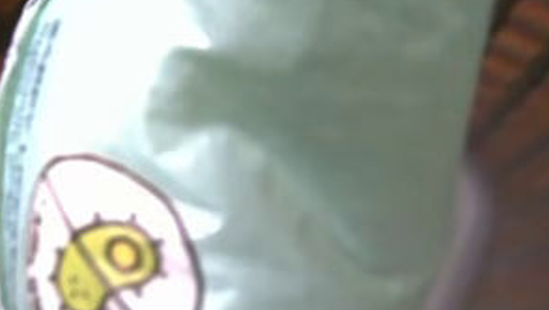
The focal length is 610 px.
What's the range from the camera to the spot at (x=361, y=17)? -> The depth at the spot at (x=361, y=17) is 6.6cm.
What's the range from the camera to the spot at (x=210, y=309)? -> The depth at the spot at (x=210, y=309) is 6.5cm.
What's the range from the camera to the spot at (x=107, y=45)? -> The depth at the spot at (x=107, y=45) is 7.0cm.
